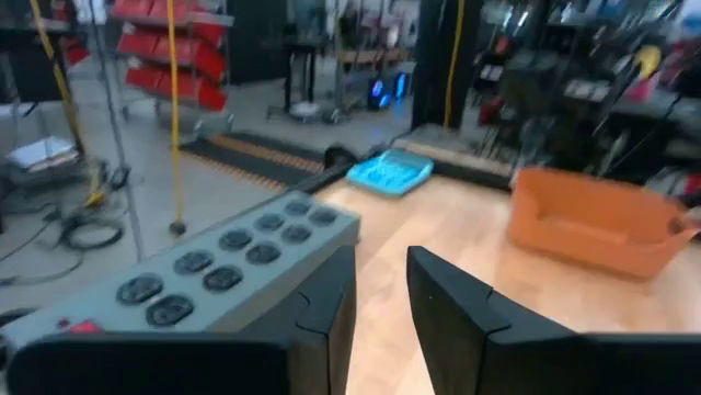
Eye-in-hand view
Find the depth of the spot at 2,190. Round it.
approx. 7 feet

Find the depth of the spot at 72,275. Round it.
approx. 5 feet

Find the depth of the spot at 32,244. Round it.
approx. 6 feet

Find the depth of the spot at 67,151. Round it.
approx. 8 feet

